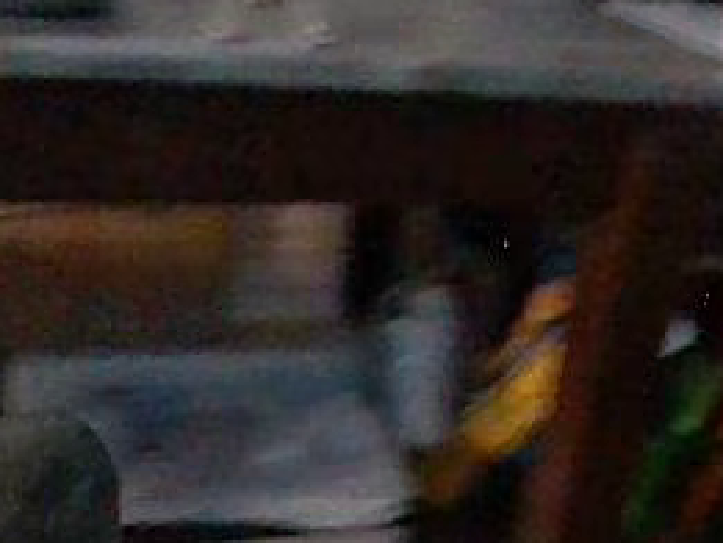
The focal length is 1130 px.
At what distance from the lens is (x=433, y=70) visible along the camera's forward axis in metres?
0.670

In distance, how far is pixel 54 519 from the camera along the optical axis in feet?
0.273

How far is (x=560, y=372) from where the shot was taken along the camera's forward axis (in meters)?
0.863

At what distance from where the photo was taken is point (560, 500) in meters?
0.868

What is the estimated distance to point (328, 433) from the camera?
3.721ft

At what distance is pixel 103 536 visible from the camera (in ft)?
0.313

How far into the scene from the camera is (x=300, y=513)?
1.045m

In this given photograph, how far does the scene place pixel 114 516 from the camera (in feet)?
0.330
